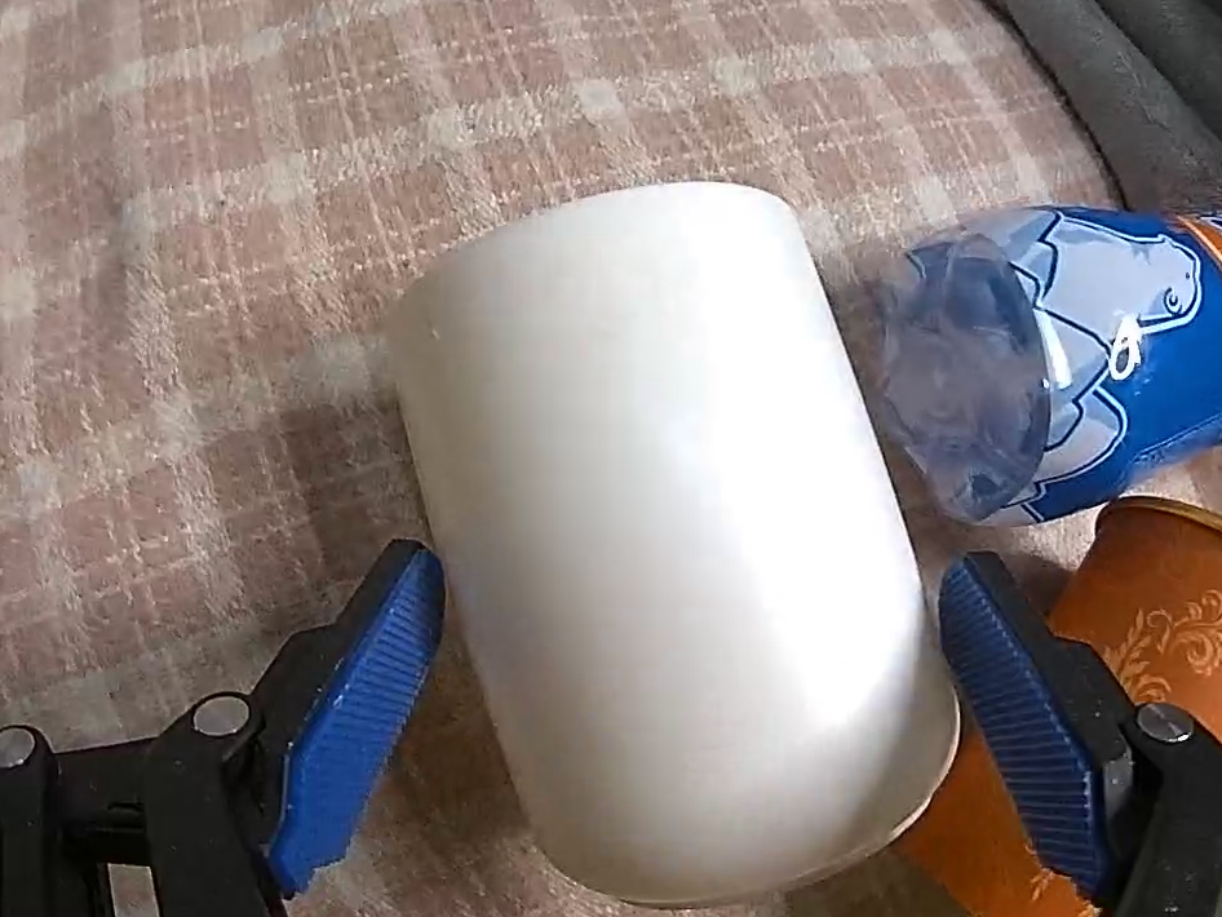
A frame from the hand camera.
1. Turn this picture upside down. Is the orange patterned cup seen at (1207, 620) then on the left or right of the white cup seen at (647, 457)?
Left
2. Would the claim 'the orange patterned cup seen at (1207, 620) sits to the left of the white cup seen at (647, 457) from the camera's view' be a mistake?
Yes
